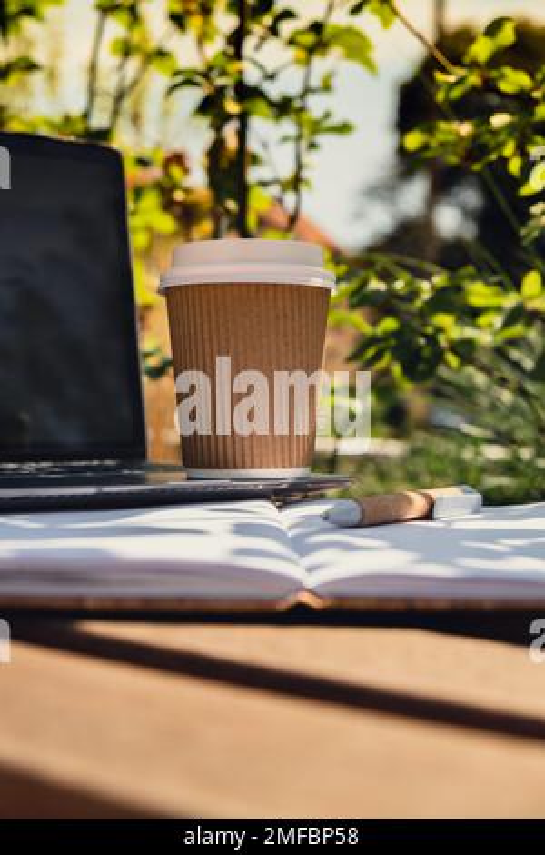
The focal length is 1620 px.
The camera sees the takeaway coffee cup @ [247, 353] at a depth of 820 mm.
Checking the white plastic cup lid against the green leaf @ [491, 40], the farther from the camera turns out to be the green leaf.
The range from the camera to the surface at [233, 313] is 820 mm.
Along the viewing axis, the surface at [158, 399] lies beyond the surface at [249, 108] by 237 mm.
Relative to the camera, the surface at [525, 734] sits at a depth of 505 mm.
